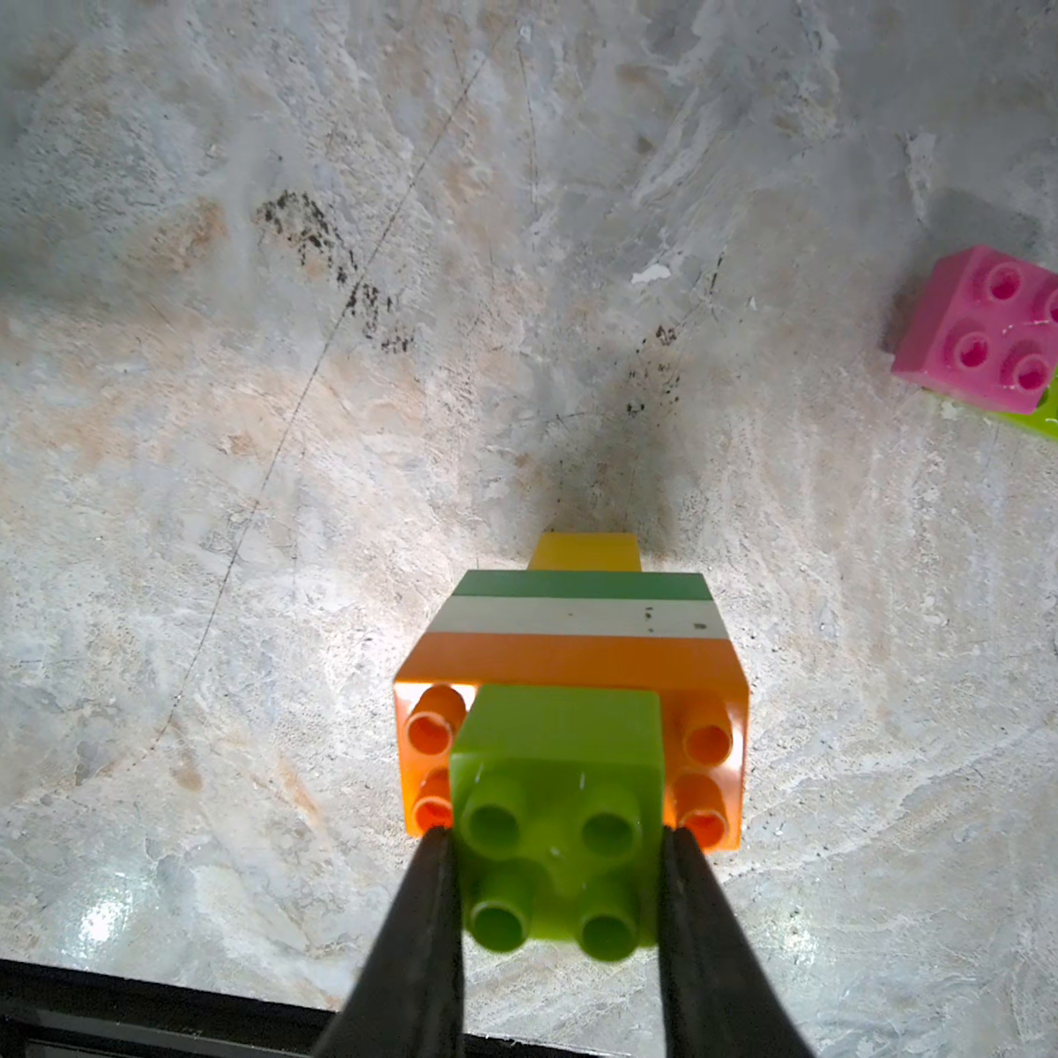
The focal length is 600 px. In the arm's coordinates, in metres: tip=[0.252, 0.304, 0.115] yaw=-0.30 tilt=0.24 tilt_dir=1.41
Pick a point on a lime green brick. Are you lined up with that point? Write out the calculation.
Lime green brick: pixel (560, 759)
Going straight down, the gripper lands at: (569, 861)
Gap right in the picture ≈ -0.001 m
Gap up in the picture ≈ 0.022 m
Picture right, in the arm's axes = (cos(yaw), sin(yaw)) = (cos(-0.30), sin(-0.30)) = (0.955, -0.296)
Picture up, in the arm's axes = (-sin(yaw), cos(yaw)) = (0.296, 0.955)
Move = gap right · picture right + gap up · picture up = -0.001 · (0.955, -0.296) + 0.022 · (0.296, 0.955) = (0.006, 0.021) m
Goal = tip + move = (0.252, 0.304) + (0.006, 0.021) = (0.258, 0.325) m
Length of the move = √(0.006² + 0.021²) = 0.022 m
Lined up (within 0.02 m)? 0.022 ≥ 0.02, so no
